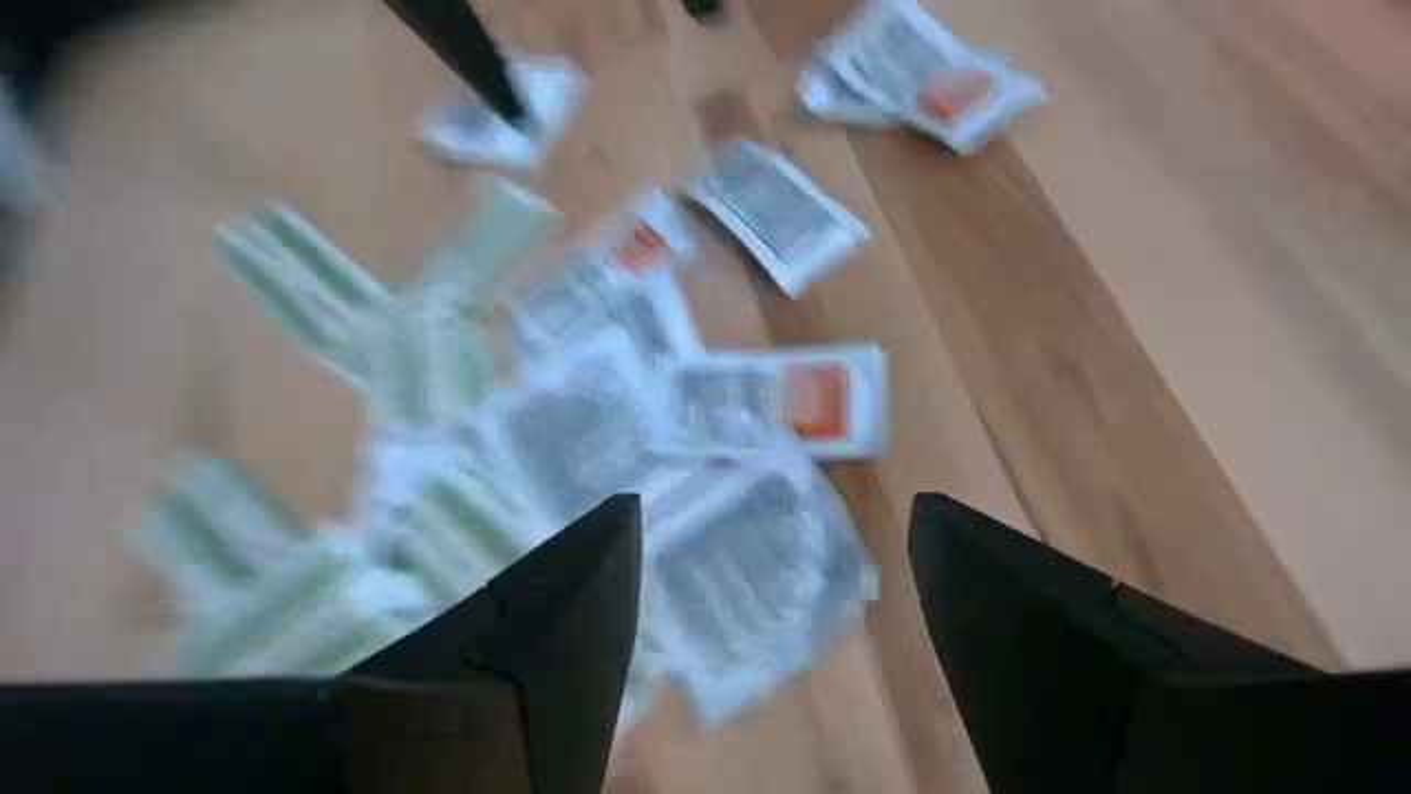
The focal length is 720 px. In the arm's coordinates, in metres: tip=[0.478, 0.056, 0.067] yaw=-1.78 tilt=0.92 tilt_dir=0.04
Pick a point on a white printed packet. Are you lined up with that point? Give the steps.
White printed packet: at (801, 232)
Spot straight below the gripper: (849, 612)
Gap right in the image ≈ -0.004 m
Gap up in the image ≈ 0.112 m
Image right, in the arm's axes = (cos(yaw), sin(yaw)) = (cos(-1.78), sin(-1.78)) = (-0.208, -0.978)
Image up, in the arm's axes = (-sin(yaw), cos(yaw)) = (0.978, -0.208)
Move = gap right × image right + gap up × image up = -0.004 × (-0.208, -0.978) + 0.112 × (0.978, -0.208) = (0.110, -0.019) m
Goal = tip + move = (0.478, 0.056) + (0.110, -0.019) = (0.588, 0.037) m
Length of the move = √(0.110² + (-0.019)²) = 0.112 m
Lined up (within 0.02 m)? 0.112 ≥ 0.02, so no
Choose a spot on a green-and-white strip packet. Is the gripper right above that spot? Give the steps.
Green-and-white strip packet: at (320, 296)
Spot straight below the gripper: (849, 612)
Gap right in the image ≈ -0.180 m
Gap up in the image ≈ 0.121 m
Image right, in the arm's axes = (cos(yaw), sin(yaw)) = (cos(-1.78), sin(-1.78)) = (-0.208, -0.978)
Image up, in the arm's axes = (-sin(yaw), cos(yaw)) = (0.978, -0.208)
Move = gap right × image right + gap up × image up = -0.180 × (-0.208, -0.978) + 0.121 × (0.978, -0.208) = (0.156, 0.151) m
Goal = tip + move = (0.478, 0.056) + (0.156, 0.151) = (0.634, 0.207) m
Length of the move = √(0.156² + 0.151²) = 0.217 m
Lined up (within 0.02 m)? 0.217 ≥ 0.02, so no
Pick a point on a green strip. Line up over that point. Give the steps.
Green strip: at (261, 285)
Spot straight below the gripper: (849, 612)
Gap right in the image ≈ -0.210 m
Gap up in the image ≈ 0.132 m
Image right, in the arm's axes = (cos(yaw), sin(yaw)) = (cos(-1.78), sin(-1.78)) = (-0.208, -0.978)
Image up, in the arm's axes = (-sin(yaw), cos(yaw)) = (0.978, -0.208)
Move = gap right × image right + gap up × image up = -0.210 × (-0.208, -0.978) + 0.132 × (0.978, -0.208) = (0.173, 0.178) m
Goal = tip + move = (0.478, 0.056) + (0.173, 0.178) = (0.651, 0.234) m
Length of the move = √(0.173² + 0.178²) = 0.248 m
Lined up to begin with (within 0.02 m)? 0.248 ≥ 0.02, so no
